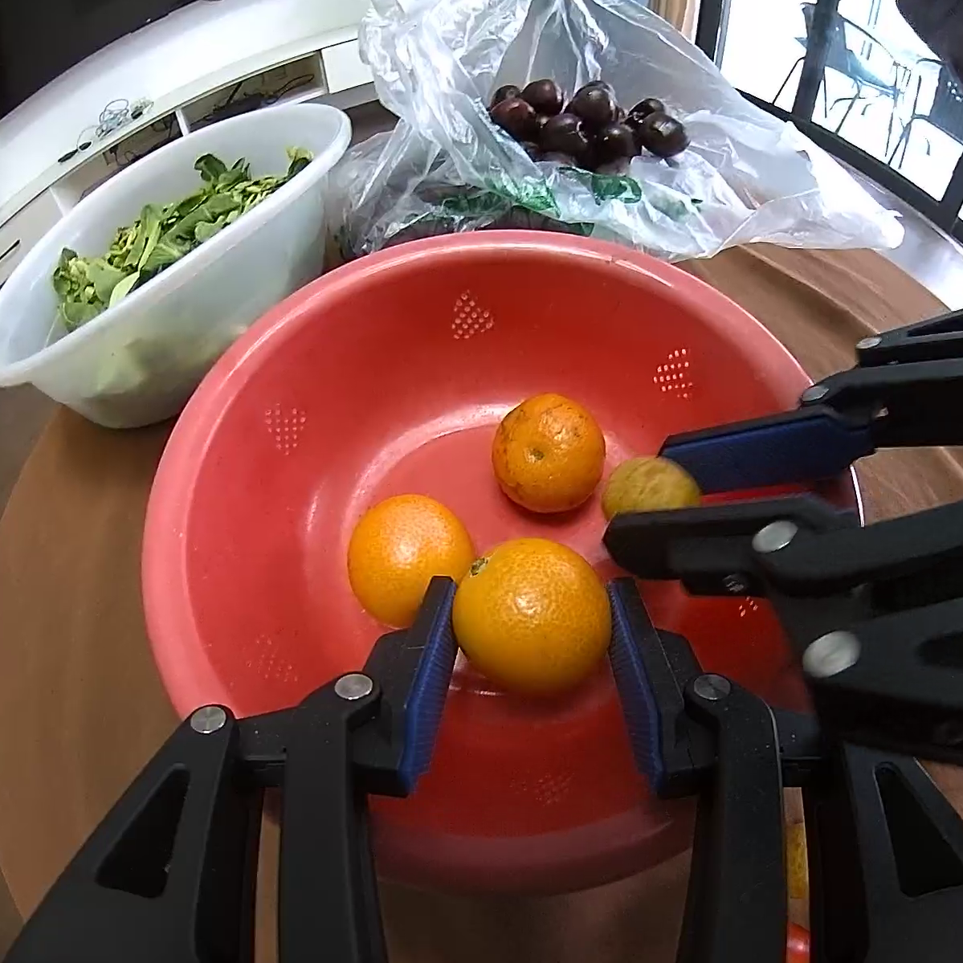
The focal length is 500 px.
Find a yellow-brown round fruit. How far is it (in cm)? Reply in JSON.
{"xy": [530, 610], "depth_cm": 10.1}
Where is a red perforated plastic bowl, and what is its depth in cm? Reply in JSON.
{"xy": [378, 381], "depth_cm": 17.6}
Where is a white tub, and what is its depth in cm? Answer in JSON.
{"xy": [128, 370], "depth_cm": 14.9}
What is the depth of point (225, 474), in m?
0.129
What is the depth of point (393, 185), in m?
0.207
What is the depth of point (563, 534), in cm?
16.7
